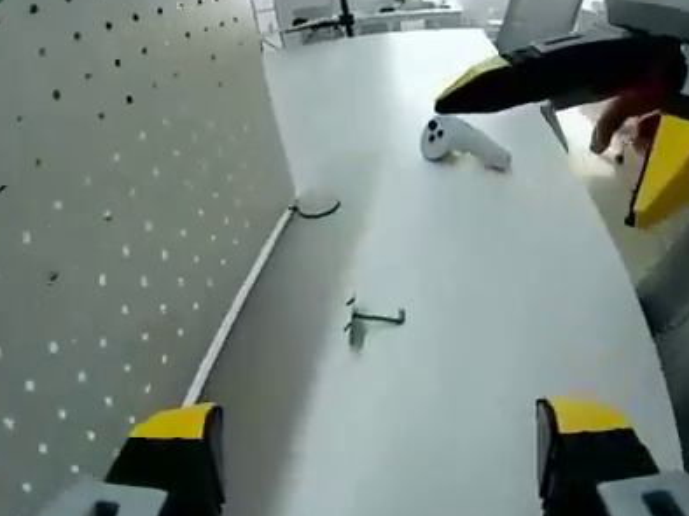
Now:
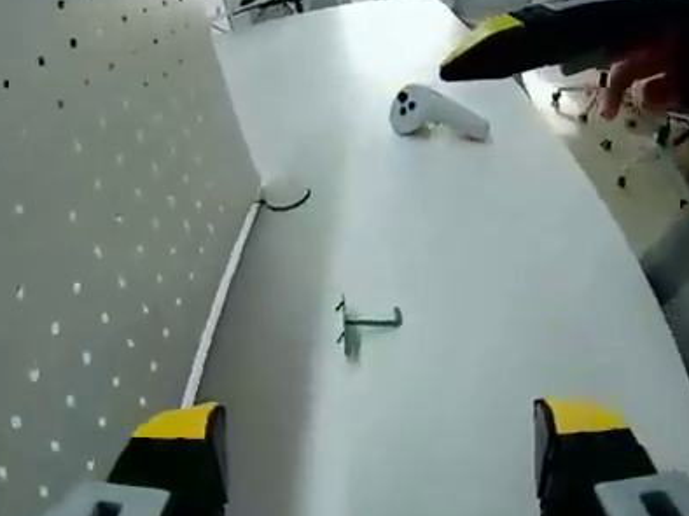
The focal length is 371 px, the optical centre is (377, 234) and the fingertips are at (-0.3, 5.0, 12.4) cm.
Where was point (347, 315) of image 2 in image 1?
[356, 309]
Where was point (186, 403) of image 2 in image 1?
[188, 399]
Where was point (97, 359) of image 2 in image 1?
[112, 345]
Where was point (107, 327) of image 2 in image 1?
[125, 320]
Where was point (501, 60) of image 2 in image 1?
[492, 96]
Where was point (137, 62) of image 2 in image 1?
[194, 74]
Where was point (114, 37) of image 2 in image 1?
[176, 51]
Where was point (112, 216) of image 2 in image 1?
[145, 219]
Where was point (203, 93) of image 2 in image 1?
[251, 106]
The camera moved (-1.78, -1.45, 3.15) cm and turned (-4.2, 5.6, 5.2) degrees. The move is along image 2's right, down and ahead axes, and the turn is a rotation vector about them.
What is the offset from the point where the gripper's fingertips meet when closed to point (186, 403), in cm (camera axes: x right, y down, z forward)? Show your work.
In image 1: (188, 399)
Lens distortion: too large to triangulate
Depth by eye ≈ 21.6 cm
Right of the camera ≈ -13.5 cm
Down from the camera ≈ 11.9 cm
From the fingertips = (right, down, depth) - fingertips = (-13.5, 11.9, 21.6) - (-0.3, 5.0, 12.4) = (-13.2, 6.9, 9.2) cm
Between the fingers? no
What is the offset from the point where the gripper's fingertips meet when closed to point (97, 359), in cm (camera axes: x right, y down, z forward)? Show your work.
In image 1: (112, 345)
Lens distortion: too large to triangulate
Depth by eye ≈ 14.5 cm
Right of the camera ≈ -14.7 cm
Down from the camera ≈ 6.6 cm
From the fingertips = (right, down, depth) - fingertips = (-14.7, 6.6, 14.5) - (-0.3, 5.0, 12.4) = (-14.4, 1.6, 2.1) cm
Between the fingers? no
